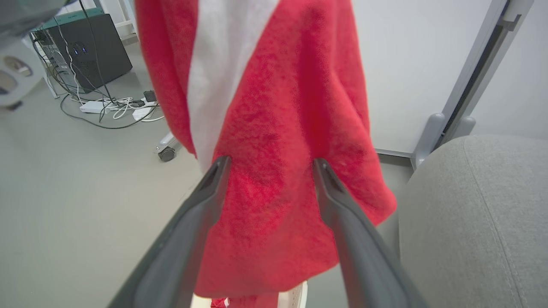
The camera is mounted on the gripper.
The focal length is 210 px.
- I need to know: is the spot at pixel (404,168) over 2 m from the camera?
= Nope
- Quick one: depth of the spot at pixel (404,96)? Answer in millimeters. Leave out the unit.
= 596
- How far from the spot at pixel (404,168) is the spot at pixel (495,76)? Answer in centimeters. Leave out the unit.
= 37.5
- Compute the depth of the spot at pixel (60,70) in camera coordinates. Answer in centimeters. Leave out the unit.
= 134.7
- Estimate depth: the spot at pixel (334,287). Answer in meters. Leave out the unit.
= 0.484
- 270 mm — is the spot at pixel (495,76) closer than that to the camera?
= Nope
